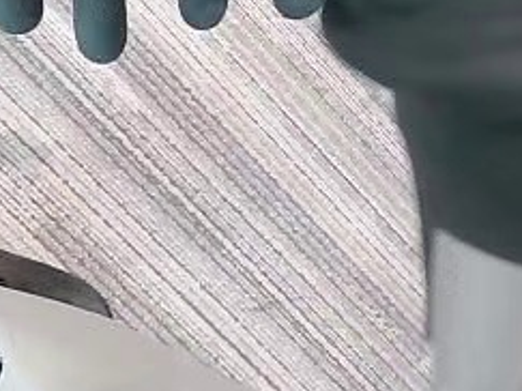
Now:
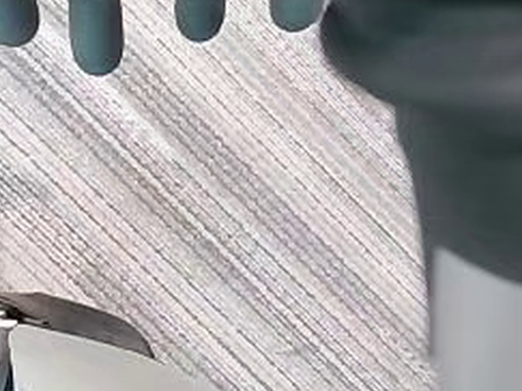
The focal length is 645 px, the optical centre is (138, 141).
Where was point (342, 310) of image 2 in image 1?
[309, 267]
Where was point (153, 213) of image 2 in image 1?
[117, 166]
